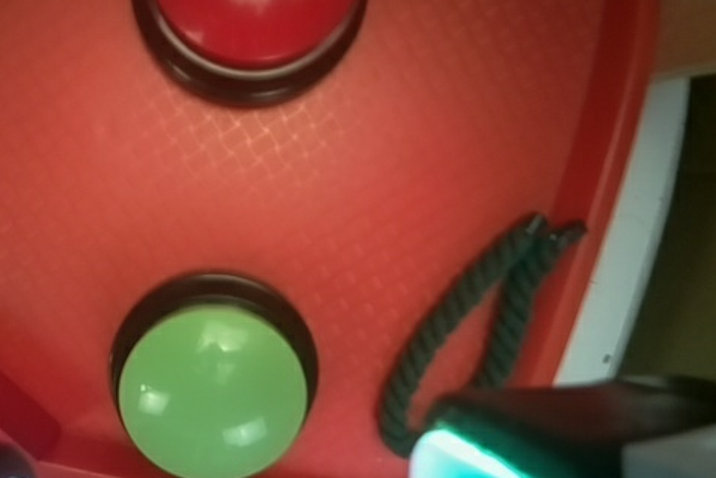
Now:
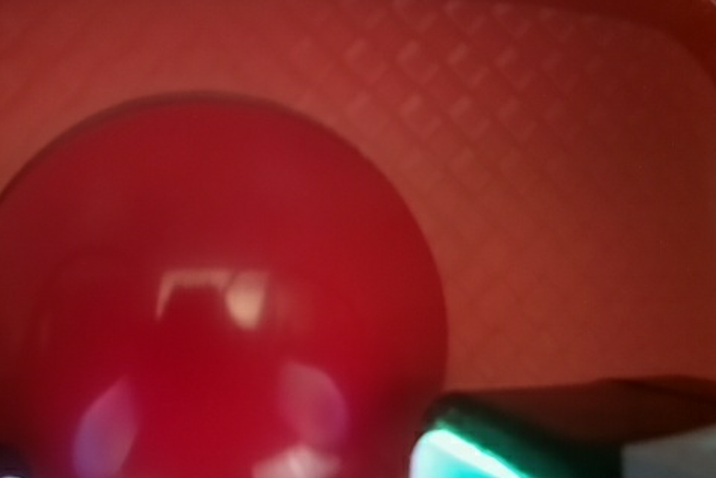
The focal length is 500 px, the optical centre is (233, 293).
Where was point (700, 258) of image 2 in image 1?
[548, 55]
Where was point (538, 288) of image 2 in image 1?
[437, 36]
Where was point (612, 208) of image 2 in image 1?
[493, 6]
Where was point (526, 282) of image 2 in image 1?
[431, 30]
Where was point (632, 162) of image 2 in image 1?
out of view
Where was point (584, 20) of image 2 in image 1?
out of view
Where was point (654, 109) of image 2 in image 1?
out of view
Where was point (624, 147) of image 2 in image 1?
out of view
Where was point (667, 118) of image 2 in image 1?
out of view
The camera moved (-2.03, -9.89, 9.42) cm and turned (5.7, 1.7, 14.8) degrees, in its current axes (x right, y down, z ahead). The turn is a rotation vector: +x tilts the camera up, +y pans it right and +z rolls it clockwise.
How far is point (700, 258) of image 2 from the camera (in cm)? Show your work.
In image 1: (548, 55)
Lens distortion: too large to triangulate
Depth by eye: about 11.5 cm
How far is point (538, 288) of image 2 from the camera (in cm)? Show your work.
In image 1: (437, 36)
Lens distortion: too large to triangulate
Depth by eye: about 11.1 cm
